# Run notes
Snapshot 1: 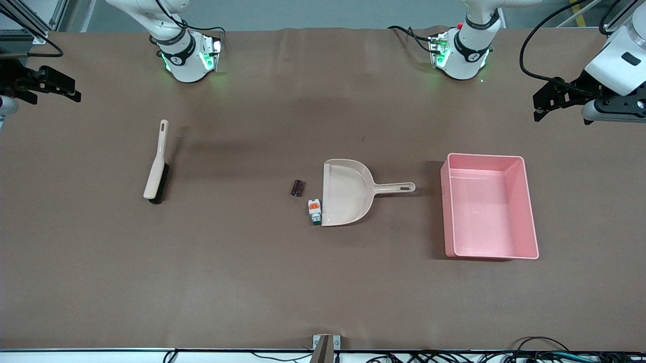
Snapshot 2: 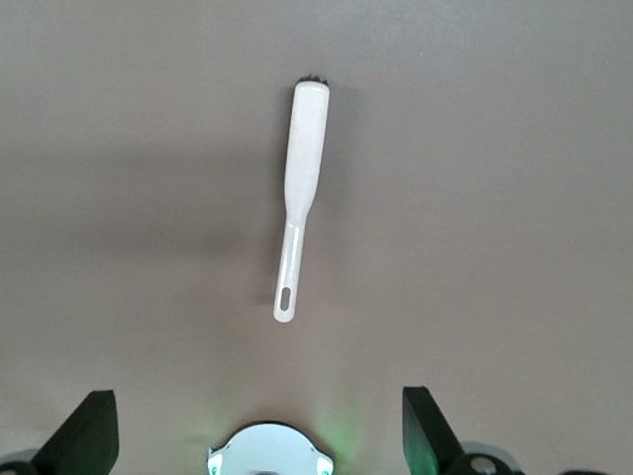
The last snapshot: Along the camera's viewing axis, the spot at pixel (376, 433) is 0.738 m out.
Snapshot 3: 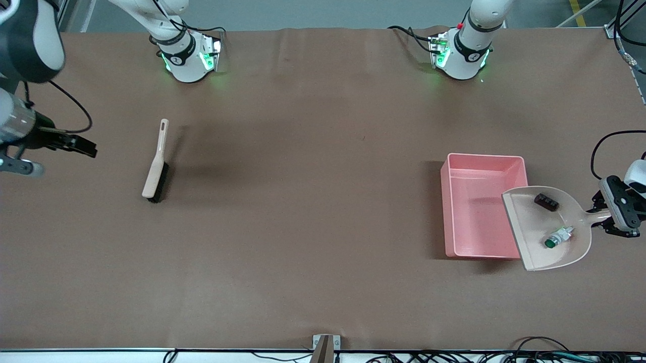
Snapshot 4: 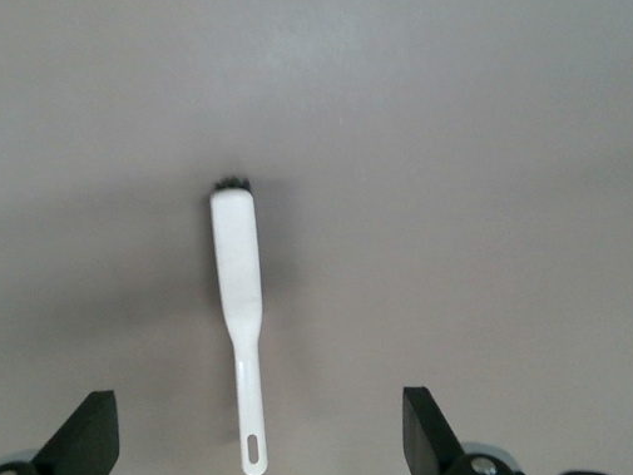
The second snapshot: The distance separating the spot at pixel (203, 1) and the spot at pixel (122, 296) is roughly 0.394 m.
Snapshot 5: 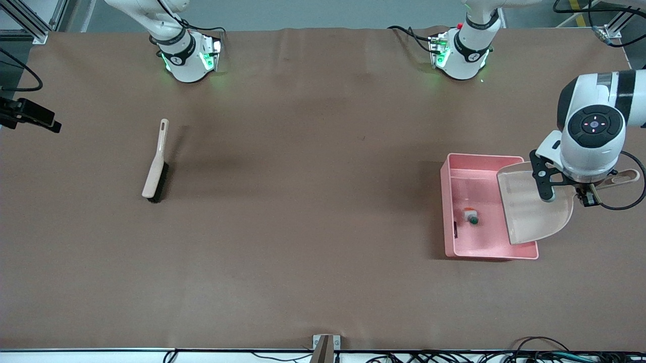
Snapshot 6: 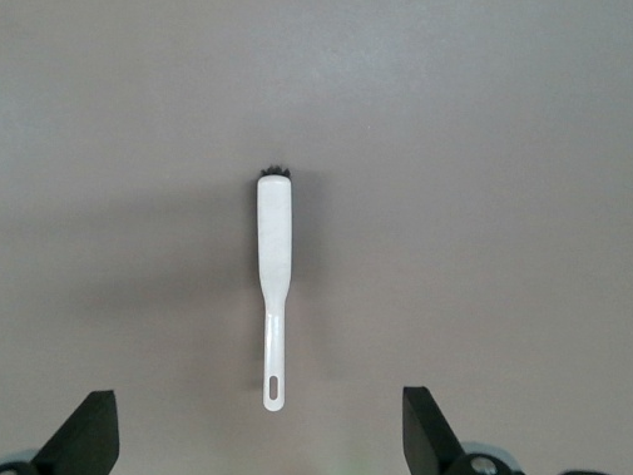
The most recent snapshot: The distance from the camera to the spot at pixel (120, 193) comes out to 0.587 m.
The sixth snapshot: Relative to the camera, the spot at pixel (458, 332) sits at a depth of 0.655 m.
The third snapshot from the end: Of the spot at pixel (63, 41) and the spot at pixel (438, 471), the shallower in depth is the spot at pixel (438, 471).
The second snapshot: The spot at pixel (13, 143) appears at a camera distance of 0.581 m.
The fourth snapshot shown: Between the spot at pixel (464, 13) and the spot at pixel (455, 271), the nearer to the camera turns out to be the spot at pixel (464, 13).
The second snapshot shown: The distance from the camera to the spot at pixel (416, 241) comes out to 0.634 m.
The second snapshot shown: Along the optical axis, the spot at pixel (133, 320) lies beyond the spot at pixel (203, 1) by 0.138 m.
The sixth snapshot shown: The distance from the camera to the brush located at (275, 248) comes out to 0.569 m.
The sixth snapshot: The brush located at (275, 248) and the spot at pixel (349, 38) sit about 0.258 m from each other.
